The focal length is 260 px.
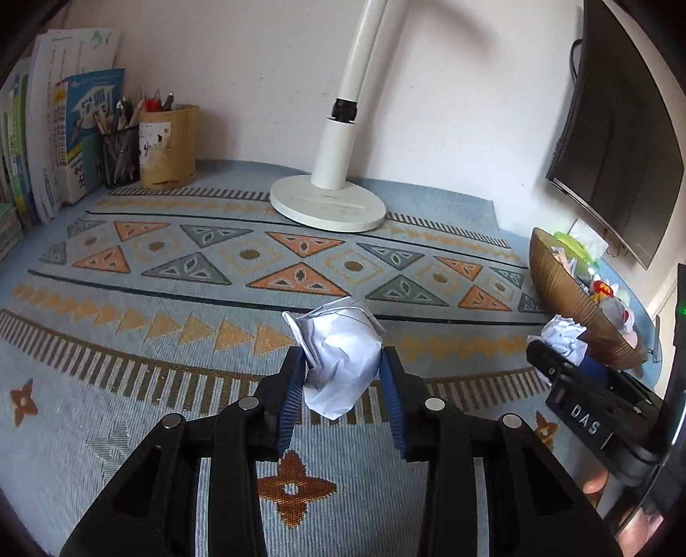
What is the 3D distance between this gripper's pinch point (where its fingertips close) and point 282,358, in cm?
4.9

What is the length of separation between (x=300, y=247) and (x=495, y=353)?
214 millimetres

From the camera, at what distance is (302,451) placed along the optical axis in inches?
4.67

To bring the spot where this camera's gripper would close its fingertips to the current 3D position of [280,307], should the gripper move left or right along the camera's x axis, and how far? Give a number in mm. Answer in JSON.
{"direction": "left", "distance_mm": 44}

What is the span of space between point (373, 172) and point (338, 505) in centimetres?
44.5

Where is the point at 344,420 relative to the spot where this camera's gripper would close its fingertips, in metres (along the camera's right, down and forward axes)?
(0.003, 0.042, 0.008)

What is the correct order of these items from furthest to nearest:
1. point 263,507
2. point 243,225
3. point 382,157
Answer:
1. point 382,157
2. point 243,225
3. point 263,507

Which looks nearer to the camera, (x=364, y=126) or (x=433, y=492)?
(x=433, y=492)

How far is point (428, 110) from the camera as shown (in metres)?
0.346

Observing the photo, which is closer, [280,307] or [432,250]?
[280,307]

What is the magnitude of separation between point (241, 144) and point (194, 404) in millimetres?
394

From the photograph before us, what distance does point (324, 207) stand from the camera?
1.005 ft

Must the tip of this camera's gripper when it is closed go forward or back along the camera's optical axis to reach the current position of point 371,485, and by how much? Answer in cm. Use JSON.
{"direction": "back", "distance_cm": 2.1}

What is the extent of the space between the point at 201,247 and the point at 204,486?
20.4cm

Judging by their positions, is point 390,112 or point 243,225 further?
point 390,112

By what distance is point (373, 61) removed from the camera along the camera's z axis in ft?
0.947

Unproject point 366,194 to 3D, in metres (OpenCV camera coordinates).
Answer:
(0.039, -0.134, 0.368)

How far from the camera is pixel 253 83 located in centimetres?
29.9

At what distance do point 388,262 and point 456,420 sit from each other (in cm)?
22.0

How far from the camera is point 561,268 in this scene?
0.204 metres

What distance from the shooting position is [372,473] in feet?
0.379

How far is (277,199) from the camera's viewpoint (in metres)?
0.298

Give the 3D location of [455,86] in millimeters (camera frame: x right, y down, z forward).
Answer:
(192, -332, 312)

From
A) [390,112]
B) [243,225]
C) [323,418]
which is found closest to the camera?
[323,418]

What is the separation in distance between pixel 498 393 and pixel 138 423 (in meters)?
0.249

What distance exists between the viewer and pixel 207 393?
12.9cm

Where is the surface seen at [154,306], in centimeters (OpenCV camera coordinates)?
(-13.9, 1.5, 16.2)
